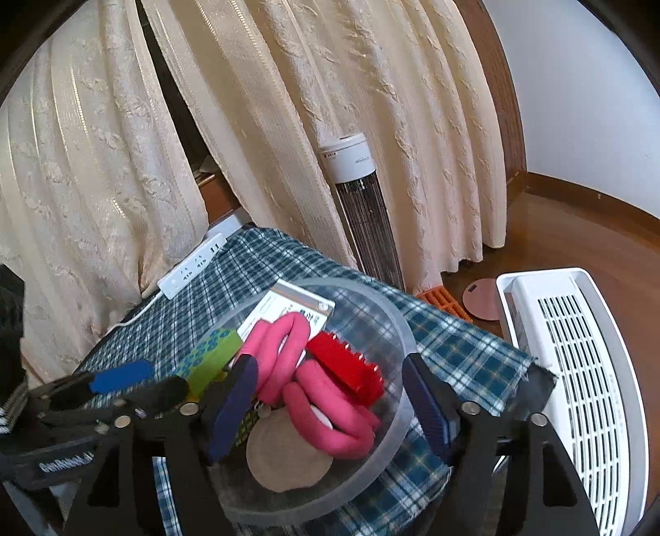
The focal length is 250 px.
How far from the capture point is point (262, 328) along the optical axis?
0.196 meters

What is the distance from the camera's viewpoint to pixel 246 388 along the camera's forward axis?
9.6 centimetres

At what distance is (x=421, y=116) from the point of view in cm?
70.4

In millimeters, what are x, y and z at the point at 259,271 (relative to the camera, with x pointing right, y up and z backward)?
(-113, 30, -388)

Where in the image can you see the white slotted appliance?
[577,372]

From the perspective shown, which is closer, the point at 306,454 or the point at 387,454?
the point at 387,454

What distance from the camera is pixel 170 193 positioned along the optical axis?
38.9 cm

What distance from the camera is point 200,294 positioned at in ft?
1.368

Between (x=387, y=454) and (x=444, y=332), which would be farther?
(x=444, y=332)

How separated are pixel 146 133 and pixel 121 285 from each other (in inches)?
13.17

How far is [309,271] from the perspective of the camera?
1.089 feet

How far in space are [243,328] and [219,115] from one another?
0.537 meters

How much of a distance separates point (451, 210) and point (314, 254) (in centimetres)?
86.0

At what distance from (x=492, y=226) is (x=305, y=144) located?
43.41 inches

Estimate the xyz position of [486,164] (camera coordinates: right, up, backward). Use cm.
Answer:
(70.6, 57.9, -90.5)

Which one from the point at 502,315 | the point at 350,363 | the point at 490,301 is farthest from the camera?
the point at 490,301

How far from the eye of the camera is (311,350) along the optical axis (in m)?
0.187

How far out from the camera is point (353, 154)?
0.511m
